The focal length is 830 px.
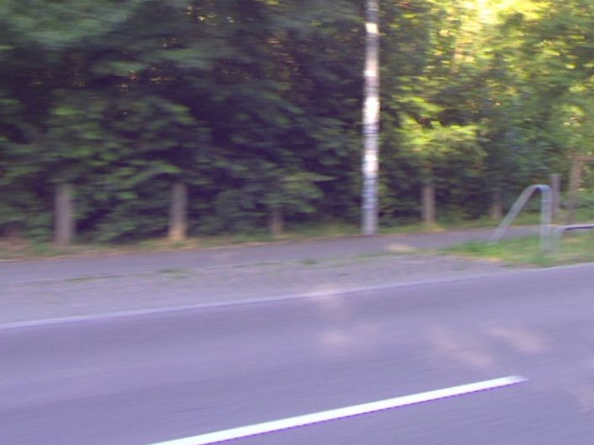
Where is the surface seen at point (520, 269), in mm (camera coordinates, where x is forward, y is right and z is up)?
(9150, 2396, -474)

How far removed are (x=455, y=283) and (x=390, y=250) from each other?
2257 millimetres

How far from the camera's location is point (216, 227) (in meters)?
12.7

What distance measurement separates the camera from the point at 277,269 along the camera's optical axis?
9.05 meters

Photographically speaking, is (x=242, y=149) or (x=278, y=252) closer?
(x=278, y=252)

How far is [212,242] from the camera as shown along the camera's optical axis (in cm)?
1143

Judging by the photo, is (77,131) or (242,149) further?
(242,149)

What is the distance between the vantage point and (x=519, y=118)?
15961 millimetres

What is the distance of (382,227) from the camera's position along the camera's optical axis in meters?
13.4

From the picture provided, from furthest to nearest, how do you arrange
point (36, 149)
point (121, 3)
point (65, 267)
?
point (36, 149), point (121, 3), point (65, 267)

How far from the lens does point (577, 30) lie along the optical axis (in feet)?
37.3

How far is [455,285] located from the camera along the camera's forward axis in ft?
26.9

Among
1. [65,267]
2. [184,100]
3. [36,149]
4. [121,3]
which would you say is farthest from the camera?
[184,100]

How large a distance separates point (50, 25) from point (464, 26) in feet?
28.3

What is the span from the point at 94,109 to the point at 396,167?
5.53m

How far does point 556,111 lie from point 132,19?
9981 mm

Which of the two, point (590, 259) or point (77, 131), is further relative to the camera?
point (77, 131)

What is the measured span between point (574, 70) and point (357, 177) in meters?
4.49

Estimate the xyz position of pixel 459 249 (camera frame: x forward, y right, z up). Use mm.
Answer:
(10710, 2047, -314)

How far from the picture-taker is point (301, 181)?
12.9m

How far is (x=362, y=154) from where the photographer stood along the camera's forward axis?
13.2m

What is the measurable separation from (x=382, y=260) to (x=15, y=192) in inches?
214

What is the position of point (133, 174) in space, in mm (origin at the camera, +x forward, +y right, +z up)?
(11529, -2278, 646)
